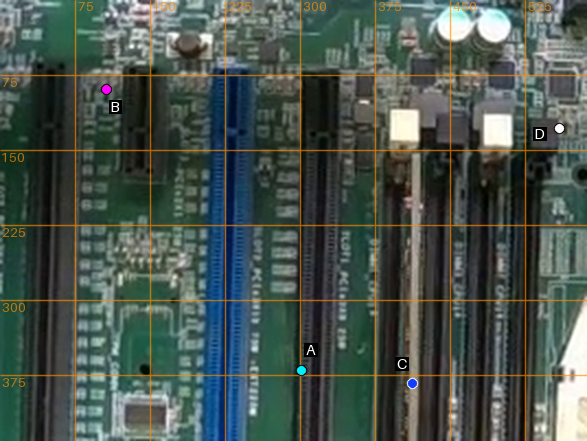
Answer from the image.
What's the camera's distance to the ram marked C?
around 7.8 in

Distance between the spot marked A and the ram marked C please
around 1.0 in

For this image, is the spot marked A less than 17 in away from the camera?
yes

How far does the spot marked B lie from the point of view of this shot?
around 8.2 in

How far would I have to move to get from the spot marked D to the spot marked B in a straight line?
around 4.2 in

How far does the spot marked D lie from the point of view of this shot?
around 7.4 in

